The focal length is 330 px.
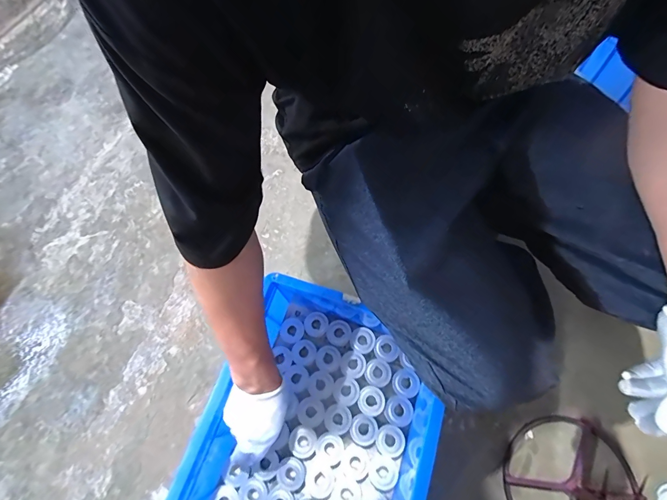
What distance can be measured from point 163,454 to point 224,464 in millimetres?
122

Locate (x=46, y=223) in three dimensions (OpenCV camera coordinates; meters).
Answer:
(-0.659, -0.060, 0.749)

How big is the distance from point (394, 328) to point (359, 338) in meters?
0.237

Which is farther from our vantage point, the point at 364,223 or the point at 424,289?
the point at 364,223

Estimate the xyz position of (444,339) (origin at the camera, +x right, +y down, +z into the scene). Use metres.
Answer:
(0.112, 0.091, 0.329)

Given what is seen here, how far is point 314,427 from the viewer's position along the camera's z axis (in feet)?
1.767

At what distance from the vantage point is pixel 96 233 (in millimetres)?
733

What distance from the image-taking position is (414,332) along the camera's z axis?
1.134 ft

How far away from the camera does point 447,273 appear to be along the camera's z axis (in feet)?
1.043

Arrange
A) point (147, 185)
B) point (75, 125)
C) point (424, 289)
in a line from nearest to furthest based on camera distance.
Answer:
point (424, 289)
point (147, 185)
point (75, 125)

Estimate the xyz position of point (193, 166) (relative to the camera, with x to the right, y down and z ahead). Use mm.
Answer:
(-112, -67, 261)

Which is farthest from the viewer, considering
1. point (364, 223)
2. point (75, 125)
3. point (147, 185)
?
point (75, 125)

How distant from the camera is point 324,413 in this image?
0.546 metres

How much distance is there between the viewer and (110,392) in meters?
0.599

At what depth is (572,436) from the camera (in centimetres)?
52.5

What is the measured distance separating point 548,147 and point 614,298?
19.3 cm

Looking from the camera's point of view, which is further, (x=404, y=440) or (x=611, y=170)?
(x=404, y=440)

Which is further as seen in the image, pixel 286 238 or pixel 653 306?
pixel 286 238

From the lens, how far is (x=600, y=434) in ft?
1.732

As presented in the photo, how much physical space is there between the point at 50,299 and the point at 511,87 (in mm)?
880

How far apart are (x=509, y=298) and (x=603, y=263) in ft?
0.412

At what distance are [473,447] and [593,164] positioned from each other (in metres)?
0.455

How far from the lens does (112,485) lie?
1.778ft
